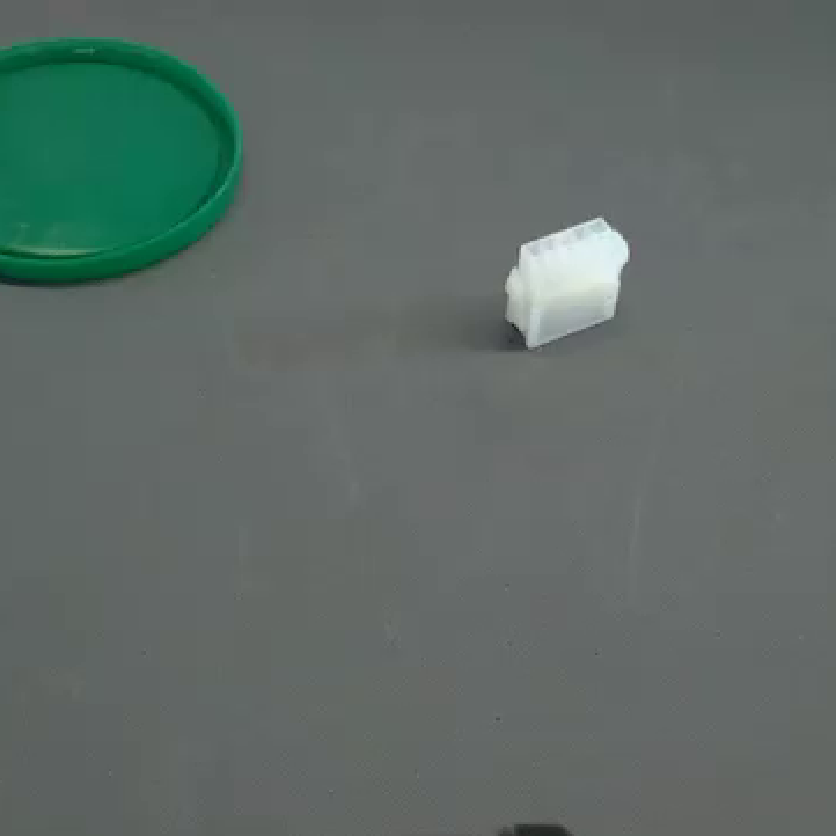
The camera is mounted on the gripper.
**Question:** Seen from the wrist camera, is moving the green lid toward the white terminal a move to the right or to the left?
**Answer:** right

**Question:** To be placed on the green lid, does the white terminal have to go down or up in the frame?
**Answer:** up

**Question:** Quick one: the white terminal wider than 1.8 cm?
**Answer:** yes

